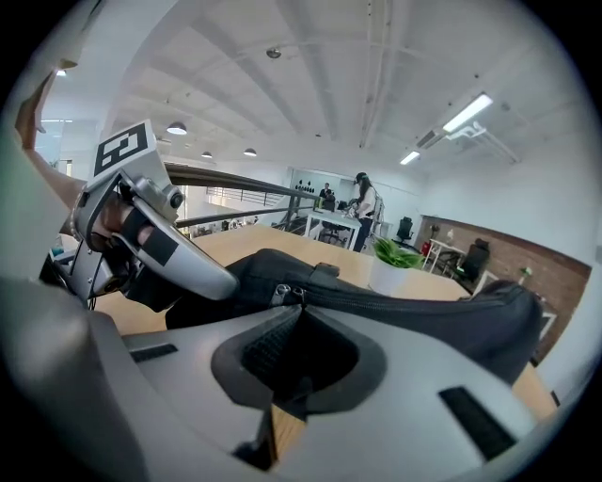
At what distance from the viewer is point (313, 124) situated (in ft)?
14.737

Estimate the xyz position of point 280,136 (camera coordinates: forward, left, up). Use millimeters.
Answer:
(5555, 981, 4566)

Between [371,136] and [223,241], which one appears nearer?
[223,241]

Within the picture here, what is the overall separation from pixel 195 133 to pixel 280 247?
8.079 metres

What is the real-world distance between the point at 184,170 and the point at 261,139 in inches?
274.33

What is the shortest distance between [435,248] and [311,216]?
3134 mm

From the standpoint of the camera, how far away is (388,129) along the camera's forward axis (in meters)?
3.175

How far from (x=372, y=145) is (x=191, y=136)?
7.926 metres

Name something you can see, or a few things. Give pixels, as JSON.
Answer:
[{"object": "zipper track", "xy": [364, 304]}]

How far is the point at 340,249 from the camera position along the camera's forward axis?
0.701m

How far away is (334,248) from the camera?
0.693 meters

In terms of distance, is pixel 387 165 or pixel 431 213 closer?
pixel 431 213

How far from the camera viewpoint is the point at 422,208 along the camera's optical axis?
436.0 cm

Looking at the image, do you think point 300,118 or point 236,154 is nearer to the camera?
point 300,118

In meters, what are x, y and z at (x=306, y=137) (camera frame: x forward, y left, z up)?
(5.441, -0.153, 4.339)

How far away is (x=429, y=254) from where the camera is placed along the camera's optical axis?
287.2 cm

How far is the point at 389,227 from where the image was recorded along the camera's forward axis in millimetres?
5135

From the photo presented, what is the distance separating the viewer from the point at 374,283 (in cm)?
37.2
